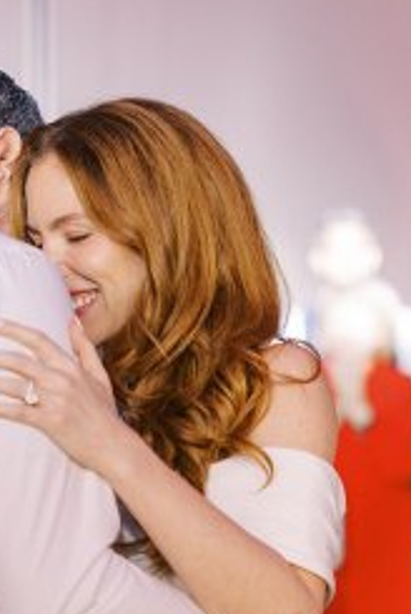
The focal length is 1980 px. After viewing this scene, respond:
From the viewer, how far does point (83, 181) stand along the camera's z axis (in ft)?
6.50

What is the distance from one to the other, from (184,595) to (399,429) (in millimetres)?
3690

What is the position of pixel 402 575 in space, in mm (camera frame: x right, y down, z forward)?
(545, 740, 5451)

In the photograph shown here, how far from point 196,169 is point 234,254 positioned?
0.32ft

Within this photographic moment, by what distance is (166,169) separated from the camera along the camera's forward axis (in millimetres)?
1981

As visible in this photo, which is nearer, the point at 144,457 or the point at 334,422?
the point at 144,457

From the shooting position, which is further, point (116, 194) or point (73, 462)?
point (116, 194)

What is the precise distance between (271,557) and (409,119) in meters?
4.88

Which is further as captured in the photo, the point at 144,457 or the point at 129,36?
the point at 129,36

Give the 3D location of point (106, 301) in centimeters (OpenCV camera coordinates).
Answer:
(-10, 0, 202)

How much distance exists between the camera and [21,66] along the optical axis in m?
6.22

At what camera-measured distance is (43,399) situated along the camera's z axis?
155cm

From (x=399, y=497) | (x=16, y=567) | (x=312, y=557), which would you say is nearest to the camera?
(x=16, y=567)

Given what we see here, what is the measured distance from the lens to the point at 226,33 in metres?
6.43

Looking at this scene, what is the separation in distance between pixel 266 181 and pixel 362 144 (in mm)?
353

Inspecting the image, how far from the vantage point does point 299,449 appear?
200 centimetres

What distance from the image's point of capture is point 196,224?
200 cm

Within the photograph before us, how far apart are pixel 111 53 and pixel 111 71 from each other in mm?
54

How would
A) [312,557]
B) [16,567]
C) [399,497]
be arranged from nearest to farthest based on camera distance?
[16,567] → [312,557] → [399,497]

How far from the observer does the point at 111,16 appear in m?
6.33

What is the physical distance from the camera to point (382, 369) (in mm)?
5409

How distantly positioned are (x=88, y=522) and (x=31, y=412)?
4.3 inches

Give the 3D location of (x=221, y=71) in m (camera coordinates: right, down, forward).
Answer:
(0.05, -0.75, 6.42)
